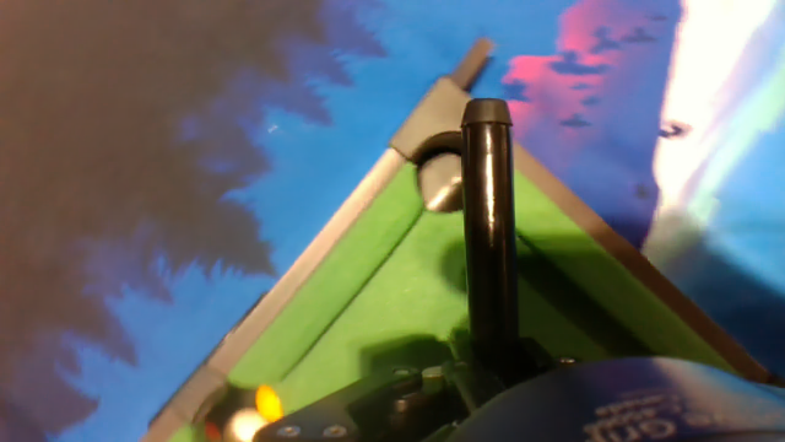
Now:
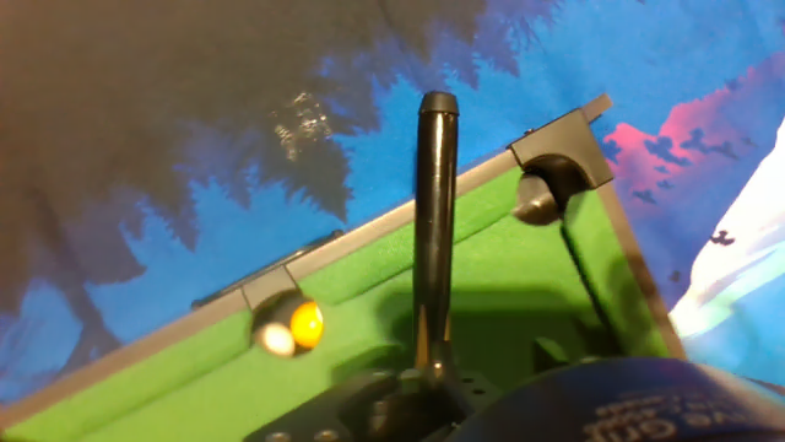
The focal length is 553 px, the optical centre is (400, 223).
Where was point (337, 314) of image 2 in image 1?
[292, 382]
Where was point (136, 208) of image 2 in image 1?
[63, 346]
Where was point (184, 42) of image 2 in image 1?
[36, 164]
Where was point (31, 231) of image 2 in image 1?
out of view
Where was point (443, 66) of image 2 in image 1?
[307, 76]
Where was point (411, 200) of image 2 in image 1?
[314, 240]
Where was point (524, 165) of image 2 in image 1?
[413, 157]
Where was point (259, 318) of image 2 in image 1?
[215, 418]
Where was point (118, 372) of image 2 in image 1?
out of view
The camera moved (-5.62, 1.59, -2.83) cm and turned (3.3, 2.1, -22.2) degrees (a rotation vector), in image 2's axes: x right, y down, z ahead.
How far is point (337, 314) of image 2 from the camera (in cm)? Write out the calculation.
Same point in image 1: (292, 382)
Lens distortion: small
Corrected for the turn = (292, 382) rotated by (-3.3, -2.1, 22.2) degrees = (210, 360)
Shift in x = 210 - 337 = -127 px
Pixels from centre = 210 - 400 = -190 px
Depth = (focal length * move right - pixels from centre * move ahead) / shift = (553 * (-5.62) - (-190) * (-2.83)) / (-127) = (-3107.86 - 537.7) / (-127) = -3645.56 / (-127) = 28.7 cm
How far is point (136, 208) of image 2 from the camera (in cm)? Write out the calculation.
Same point in image 1: (63, 346)
Lens distortion: small
Corrected for the turn = (63, 346) rotated by (-3.3, -2.1, 22.2) degrees = (4, 237)
Shift in x = 4 - 136 = -132 px
Pixels from centre = 4 - 400 = -396 px
Depth = (focal length * move right - pixels from centre * move ahead) / shift = (553 * (-5.62) - (-396) * (-2.83)) / (-132) = (-3107.86 - 1120.68) / (-132) = -4228.54 / (-132) = 32.0 cm
